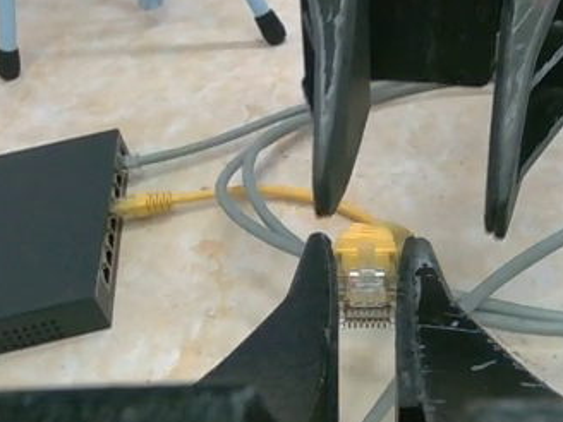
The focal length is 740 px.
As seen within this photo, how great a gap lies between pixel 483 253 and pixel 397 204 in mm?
65

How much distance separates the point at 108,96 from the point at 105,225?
0.20 m

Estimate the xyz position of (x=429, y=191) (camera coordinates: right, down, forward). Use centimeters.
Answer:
(8.9, -1.2, 43.4)

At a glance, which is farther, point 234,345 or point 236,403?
point 234,345

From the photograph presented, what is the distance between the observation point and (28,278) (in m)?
0.42

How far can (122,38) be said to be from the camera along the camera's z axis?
0.68 metres

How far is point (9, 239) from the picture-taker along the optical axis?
1.470 feet

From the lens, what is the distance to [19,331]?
1.329ft

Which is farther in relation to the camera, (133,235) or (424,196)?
(133,235)

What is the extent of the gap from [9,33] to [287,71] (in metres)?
0.25

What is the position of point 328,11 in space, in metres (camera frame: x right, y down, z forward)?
(0.012, -0.050, 0.181)

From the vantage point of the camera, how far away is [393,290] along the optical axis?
0.369 feet

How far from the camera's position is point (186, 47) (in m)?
0.65

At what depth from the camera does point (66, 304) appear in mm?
397

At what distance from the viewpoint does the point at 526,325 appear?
0.34 metres

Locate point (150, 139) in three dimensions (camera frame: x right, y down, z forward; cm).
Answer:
(-9.2, -5.2, 54.4)

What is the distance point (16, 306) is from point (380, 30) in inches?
10.38

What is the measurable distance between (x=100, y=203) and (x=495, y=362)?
39.5 cm

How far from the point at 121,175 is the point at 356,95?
32.4 cm

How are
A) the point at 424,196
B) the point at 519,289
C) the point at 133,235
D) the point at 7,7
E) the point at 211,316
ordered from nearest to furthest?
the point at 519,289
the point at 211,316
the point at 424,196
the point at 133,235
the point at 7,7

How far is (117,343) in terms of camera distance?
0.40 meters

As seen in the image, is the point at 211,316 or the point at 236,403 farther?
the point at 211,316

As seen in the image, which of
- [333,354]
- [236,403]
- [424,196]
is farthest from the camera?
[424,196]
